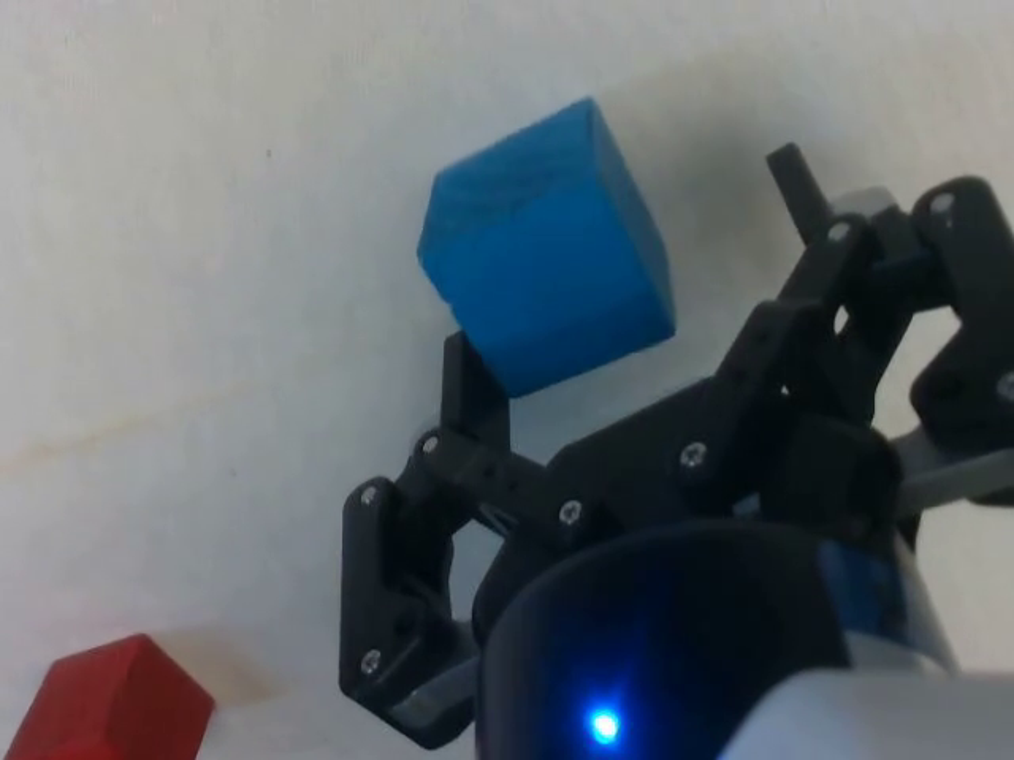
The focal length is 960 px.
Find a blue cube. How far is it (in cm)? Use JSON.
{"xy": [544, 252], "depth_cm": 21.9}
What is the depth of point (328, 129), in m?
0.265
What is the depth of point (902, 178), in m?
0.269
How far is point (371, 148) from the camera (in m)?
0.268
